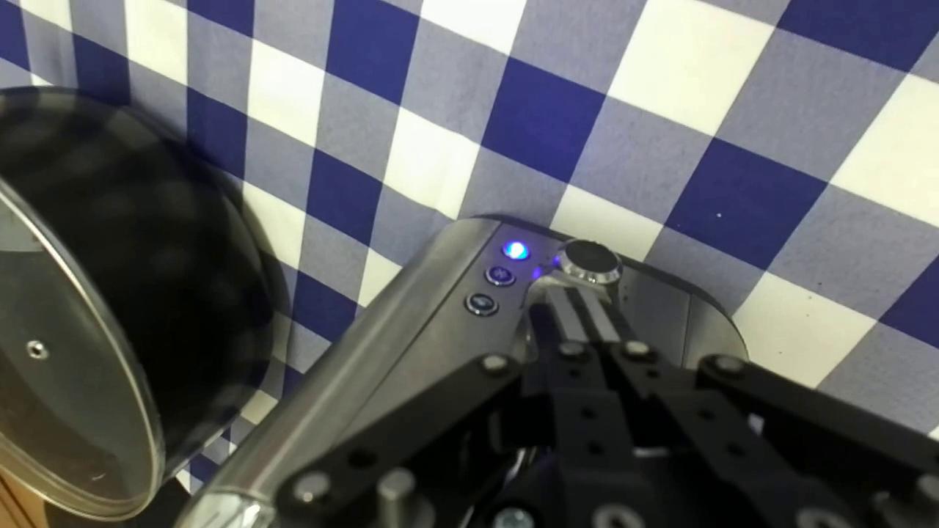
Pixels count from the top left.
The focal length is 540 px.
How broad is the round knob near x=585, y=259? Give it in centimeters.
2.3 cm.
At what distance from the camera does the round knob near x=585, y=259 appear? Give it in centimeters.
19.6 cm.
